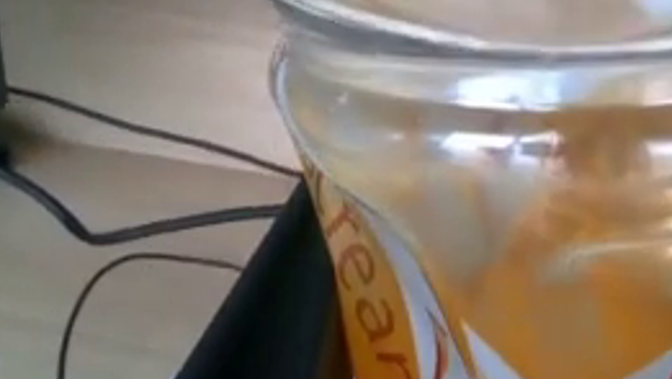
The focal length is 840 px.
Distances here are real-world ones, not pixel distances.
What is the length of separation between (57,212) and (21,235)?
25mm

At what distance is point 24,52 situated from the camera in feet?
1.813

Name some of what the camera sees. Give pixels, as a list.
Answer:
- bottle (575,248)

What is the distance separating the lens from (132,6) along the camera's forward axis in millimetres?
501

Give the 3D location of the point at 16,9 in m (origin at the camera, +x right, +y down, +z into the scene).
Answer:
(-0.183, -0.106, 0.538)

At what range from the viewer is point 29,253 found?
47.0cm

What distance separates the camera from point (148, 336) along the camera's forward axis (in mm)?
400

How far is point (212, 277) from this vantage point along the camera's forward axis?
0.435 meters

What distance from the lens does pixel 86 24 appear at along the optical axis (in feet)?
1.713

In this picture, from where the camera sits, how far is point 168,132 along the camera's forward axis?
1.723ft

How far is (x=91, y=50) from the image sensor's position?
53.1cm

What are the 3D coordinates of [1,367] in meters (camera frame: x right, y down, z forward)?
(-0.140, 0.076, 0.392)
